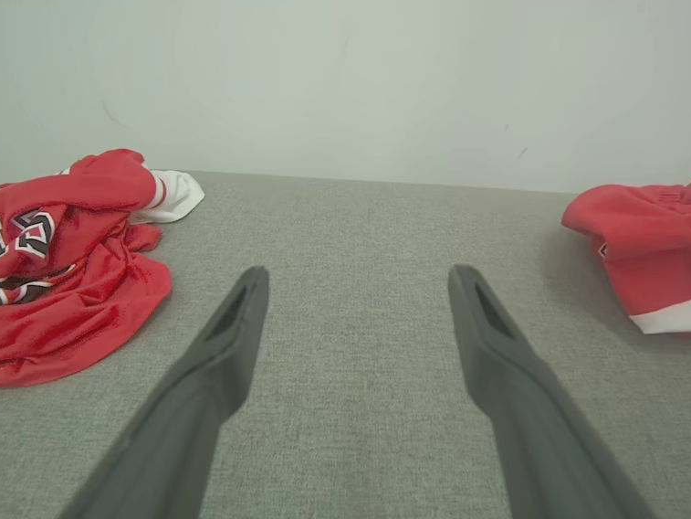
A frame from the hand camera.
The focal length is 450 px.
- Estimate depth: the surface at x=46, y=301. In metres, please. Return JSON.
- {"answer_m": 0.252}
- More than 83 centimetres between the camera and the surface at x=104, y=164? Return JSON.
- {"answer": false}
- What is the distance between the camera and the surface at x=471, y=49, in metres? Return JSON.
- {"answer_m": 0.582}
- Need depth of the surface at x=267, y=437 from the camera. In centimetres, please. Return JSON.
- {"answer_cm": 20.9}
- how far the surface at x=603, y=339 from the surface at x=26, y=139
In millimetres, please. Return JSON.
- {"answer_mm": 753}
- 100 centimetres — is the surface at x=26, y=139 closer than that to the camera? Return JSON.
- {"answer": true}
